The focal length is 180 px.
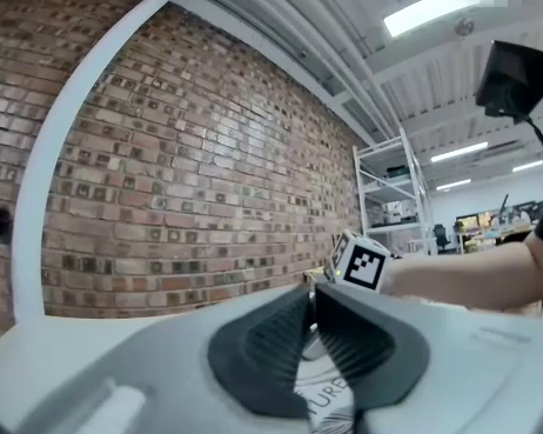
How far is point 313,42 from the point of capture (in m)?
1.15

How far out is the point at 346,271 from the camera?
21.7 cm

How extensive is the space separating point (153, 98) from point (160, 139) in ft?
0.68

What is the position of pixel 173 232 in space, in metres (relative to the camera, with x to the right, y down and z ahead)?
(-0.387, 0.065, 0.676)

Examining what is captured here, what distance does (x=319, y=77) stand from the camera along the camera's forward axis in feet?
6.04

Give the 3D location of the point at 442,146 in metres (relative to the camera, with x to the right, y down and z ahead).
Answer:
(4.078, -1.639, 2.864)

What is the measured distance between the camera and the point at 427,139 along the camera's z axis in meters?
2.77

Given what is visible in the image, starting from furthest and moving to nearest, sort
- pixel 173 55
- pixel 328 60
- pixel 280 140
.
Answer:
pixel 328 60 → pixel 280 140 → pixel 173 55

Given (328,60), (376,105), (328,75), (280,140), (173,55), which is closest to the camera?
(173,55)

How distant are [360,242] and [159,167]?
760mm

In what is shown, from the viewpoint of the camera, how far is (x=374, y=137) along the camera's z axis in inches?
110.39

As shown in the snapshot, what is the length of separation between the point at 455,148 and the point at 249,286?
198.99 inches

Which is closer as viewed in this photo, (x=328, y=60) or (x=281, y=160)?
(x=281, y=160)

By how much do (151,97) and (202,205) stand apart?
1.795ft

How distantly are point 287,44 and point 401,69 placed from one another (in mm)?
1301

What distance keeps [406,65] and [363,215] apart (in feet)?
5.57

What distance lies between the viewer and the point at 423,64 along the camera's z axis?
1005mm

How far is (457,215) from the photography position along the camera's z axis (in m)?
3.23

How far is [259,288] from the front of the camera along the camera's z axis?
2.879 ft

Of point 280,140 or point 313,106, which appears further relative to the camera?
point 313,106

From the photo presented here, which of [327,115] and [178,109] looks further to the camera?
[327,115]

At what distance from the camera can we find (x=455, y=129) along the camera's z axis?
221.7 centimetres

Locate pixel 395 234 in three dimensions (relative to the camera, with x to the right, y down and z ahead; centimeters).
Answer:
(184.4, 30.7, 227.7)
